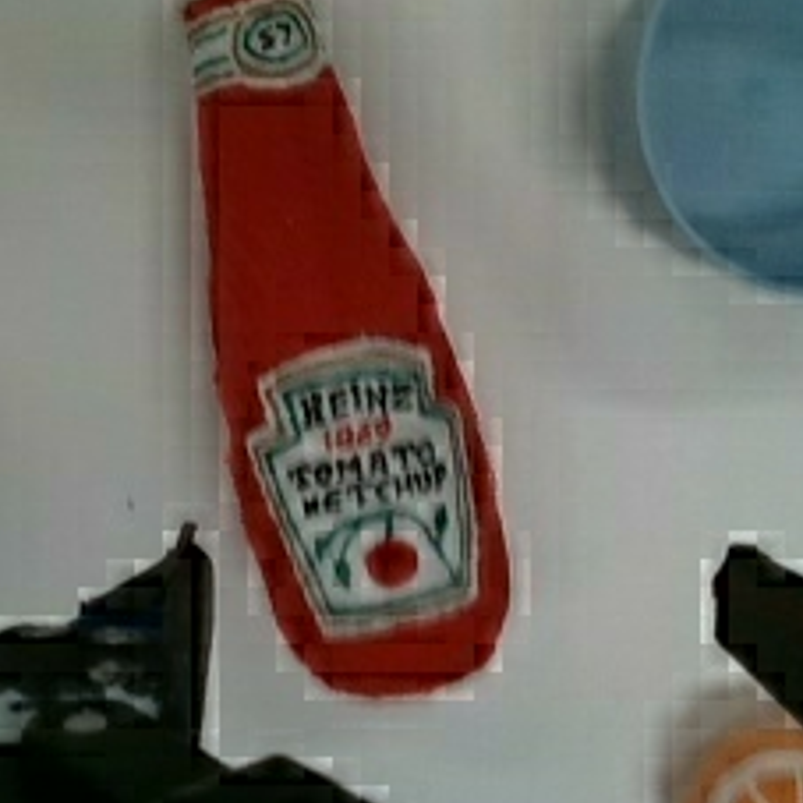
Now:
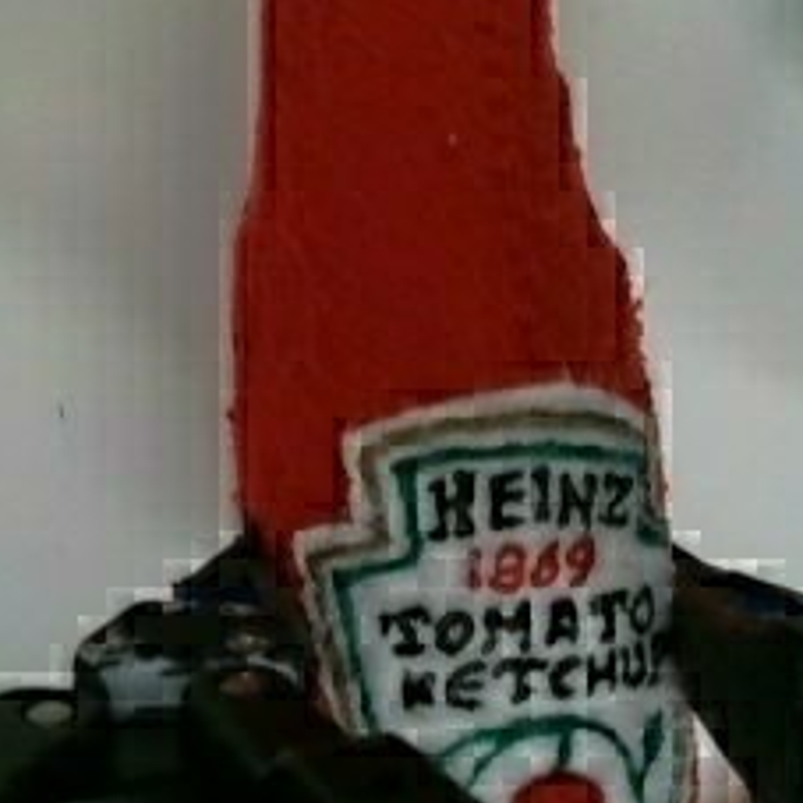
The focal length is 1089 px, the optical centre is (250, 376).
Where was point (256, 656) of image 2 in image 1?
on the gripper
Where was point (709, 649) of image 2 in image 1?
on the gripper
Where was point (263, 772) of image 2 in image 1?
on the gripper
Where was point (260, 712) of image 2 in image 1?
on the gripper
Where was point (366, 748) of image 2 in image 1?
on the gripper
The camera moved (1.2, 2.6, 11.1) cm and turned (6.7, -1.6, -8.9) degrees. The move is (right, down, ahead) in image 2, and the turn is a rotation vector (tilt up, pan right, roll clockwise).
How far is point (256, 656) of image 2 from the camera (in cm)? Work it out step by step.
Same point in image 1: it moves with the camera, so can't triangulate
Depth ≈ 11.7 cm
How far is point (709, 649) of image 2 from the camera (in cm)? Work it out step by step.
Same point in image 1: it moves with the camera, so can't triangulate
Depth ≈ 14.3 cm
